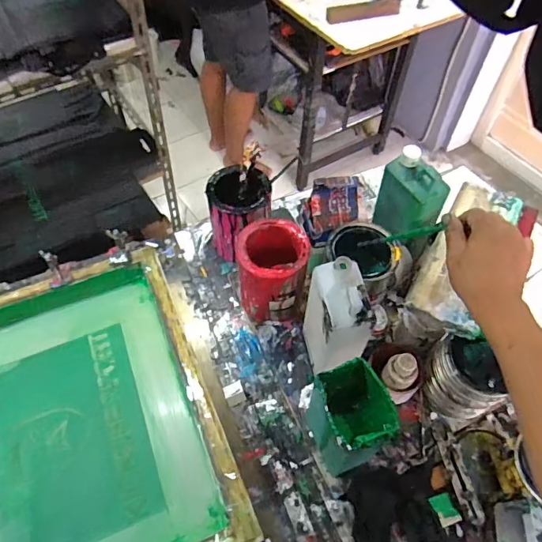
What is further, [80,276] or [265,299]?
[80,276]

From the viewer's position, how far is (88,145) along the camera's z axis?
163.4 centimetres

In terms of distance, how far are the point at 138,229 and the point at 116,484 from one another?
4.586 ft

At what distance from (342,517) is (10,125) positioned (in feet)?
4.665

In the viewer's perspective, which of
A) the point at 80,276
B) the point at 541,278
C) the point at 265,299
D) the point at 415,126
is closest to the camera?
the point at 265,299

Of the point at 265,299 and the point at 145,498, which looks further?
the point at 265,299

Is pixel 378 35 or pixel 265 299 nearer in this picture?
pixel 265 299

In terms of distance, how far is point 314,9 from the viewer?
1.499 metres

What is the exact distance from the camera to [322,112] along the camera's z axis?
1969mm

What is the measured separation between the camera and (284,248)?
731 millimetres

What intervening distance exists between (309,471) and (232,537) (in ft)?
0.519

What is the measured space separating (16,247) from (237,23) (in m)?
1.141

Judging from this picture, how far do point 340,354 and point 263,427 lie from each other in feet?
0.554

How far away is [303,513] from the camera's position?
61.3 cm

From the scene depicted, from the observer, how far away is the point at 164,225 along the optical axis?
80.70 inches

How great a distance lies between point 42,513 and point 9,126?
121.2 centimetres

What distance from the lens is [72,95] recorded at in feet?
5.050

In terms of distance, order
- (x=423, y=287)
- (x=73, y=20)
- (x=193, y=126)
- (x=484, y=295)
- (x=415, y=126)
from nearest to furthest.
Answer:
(x=484, y=295)
(x=423, y=287)
(x=73, y=20)
(x=415, y=126)
(x=193, y=126)

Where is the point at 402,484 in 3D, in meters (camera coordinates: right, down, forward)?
(0.180, 0.293, 0.613)

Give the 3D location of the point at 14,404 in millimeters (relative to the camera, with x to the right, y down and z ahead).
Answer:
(-383, 199, 666)

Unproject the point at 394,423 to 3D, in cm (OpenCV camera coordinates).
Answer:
(13.7, 16.8, 49.4)

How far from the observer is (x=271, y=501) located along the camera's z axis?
61.9cm

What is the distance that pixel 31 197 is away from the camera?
4.893 ft
